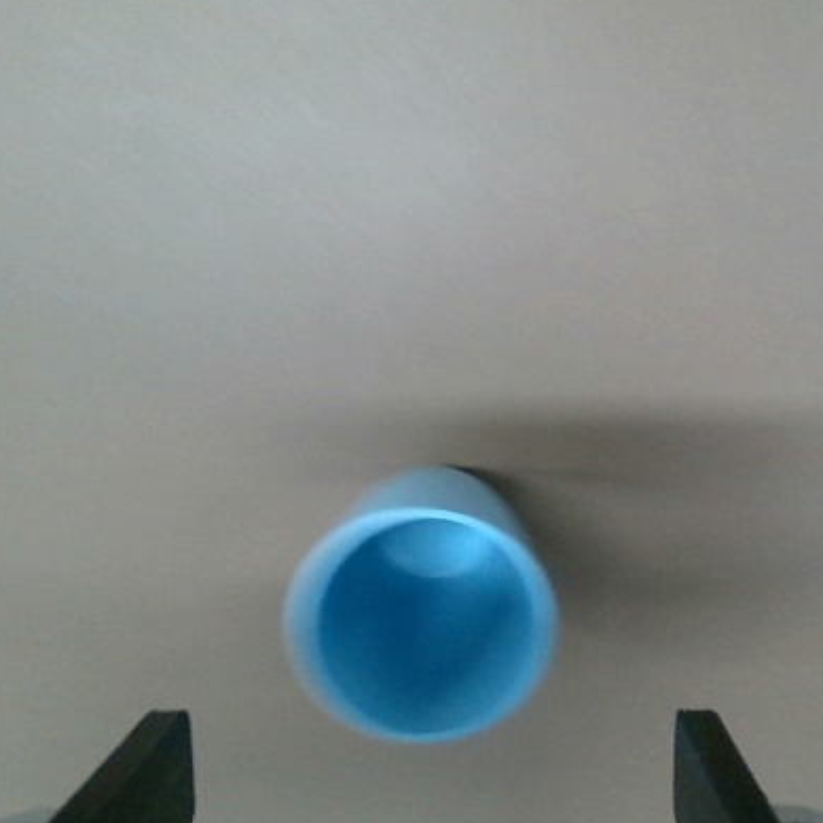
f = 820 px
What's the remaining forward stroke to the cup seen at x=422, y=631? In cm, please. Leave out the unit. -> 15.9
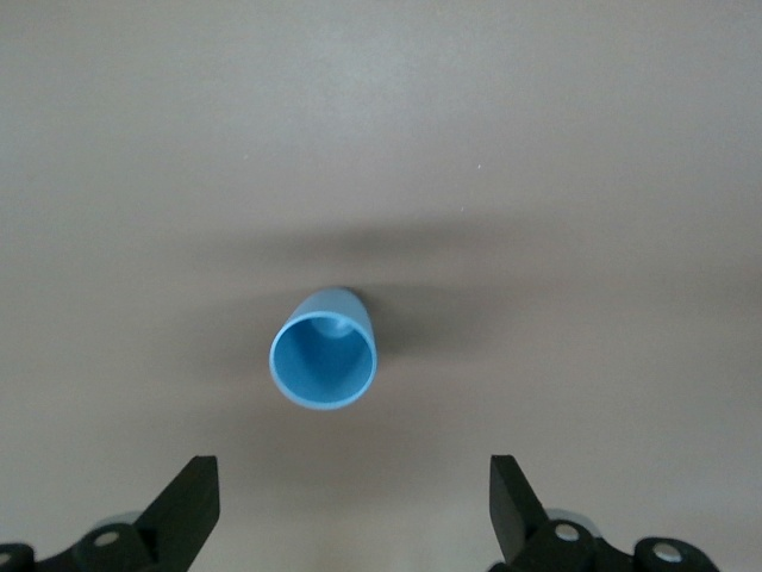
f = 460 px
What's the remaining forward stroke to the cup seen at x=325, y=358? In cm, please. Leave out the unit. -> 25.7
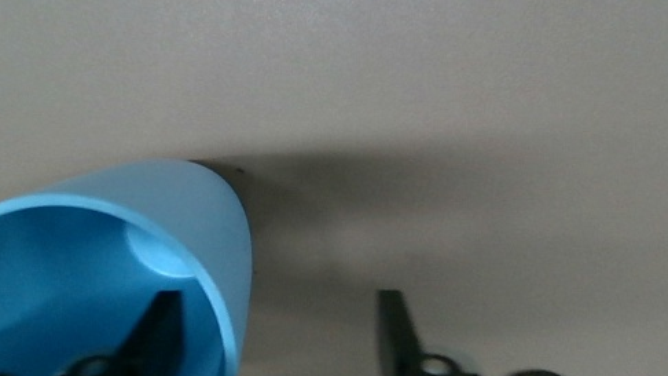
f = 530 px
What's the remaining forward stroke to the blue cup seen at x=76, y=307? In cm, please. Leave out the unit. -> 0.9
